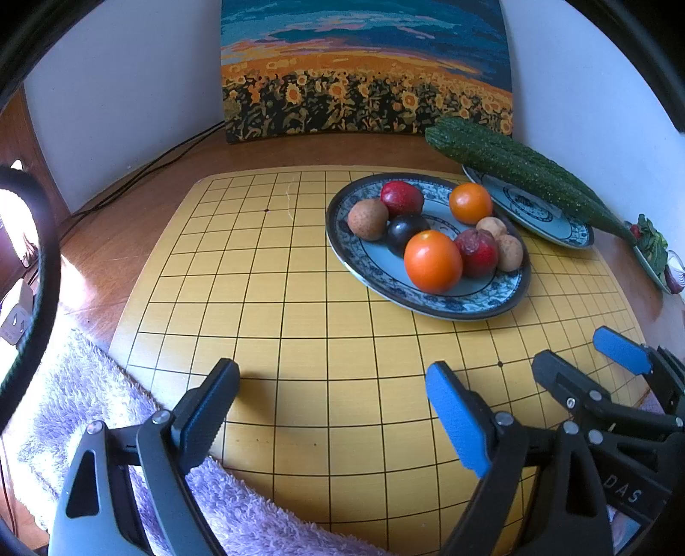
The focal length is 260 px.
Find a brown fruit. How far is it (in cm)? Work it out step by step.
Position in the image: (367, 219)
Edges: (367, 199), (367, 240)
Size in pixels = 240 - 199 = 41 px
Actual size ≈ 2.6 cm
Depth = focal length * actual size / size in pixels = 260 * 2.6 / 41 = 16.5 cm
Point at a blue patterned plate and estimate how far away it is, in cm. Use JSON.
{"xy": [472, 300], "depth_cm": 13.9}
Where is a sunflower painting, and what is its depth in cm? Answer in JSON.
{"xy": [374, 89], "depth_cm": 29.9}
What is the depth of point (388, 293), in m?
0.132
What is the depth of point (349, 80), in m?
0.288
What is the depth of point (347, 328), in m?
0.136
